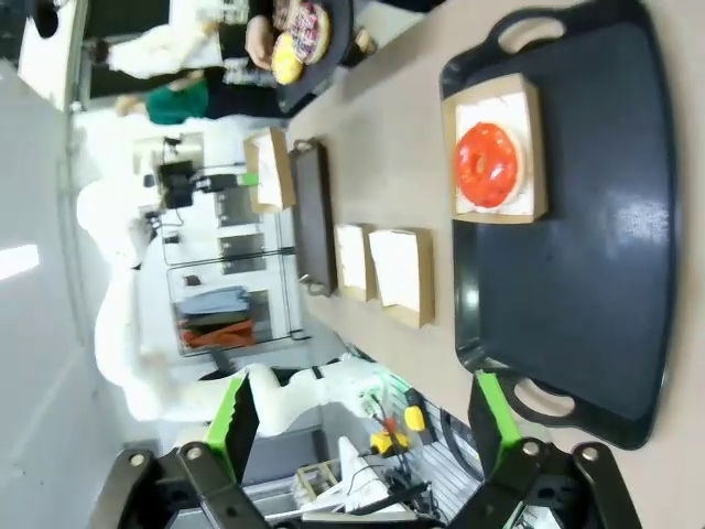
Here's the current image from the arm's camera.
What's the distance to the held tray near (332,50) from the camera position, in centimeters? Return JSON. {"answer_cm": 51.9}
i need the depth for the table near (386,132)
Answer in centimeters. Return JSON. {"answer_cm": 64.4}
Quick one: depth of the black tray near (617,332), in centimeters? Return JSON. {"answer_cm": 30.7}
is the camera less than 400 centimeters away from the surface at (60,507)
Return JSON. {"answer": true}
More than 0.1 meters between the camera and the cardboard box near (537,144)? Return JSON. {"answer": true}
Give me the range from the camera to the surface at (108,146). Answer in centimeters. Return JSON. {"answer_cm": 370.5}
